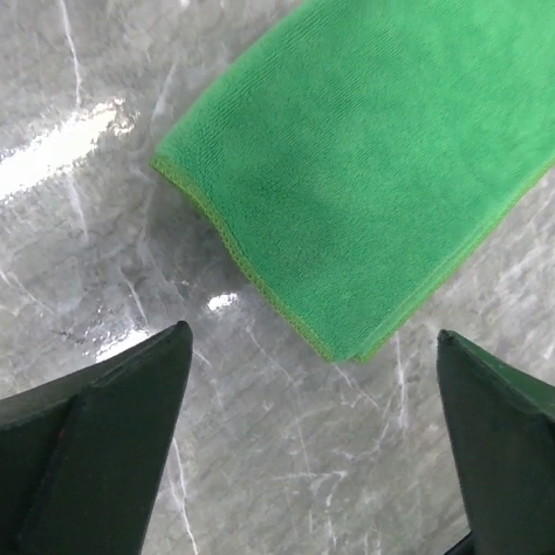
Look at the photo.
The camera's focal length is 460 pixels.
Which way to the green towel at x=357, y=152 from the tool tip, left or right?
I'd say right.
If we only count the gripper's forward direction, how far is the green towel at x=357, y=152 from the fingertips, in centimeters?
10.5 centimeters from the fingertips.
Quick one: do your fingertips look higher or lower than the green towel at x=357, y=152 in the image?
In the image, the fingertips appear lower than the green towel at x=357, y=152.
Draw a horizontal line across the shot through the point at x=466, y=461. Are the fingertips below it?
No.
